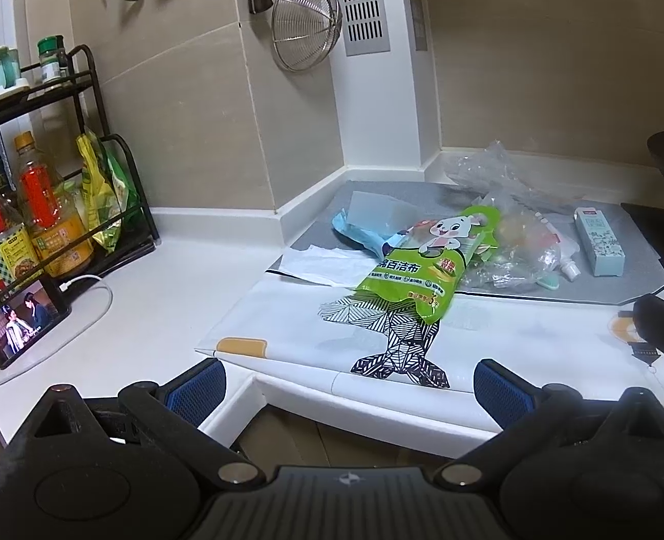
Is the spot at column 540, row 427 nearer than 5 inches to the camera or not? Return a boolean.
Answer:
true
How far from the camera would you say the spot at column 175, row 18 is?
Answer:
17.5 inches
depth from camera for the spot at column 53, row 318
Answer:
19.0 inches
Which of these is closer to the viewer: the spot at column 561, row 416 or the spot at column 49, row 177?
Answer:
the spot at column 561, row 416
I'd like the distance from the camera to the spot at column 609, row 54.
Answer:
18.9 inches
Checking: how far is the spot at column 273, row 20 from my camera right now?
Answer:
17.3 inches
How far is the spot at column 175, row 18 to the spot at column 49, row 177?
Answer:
12.6 inches
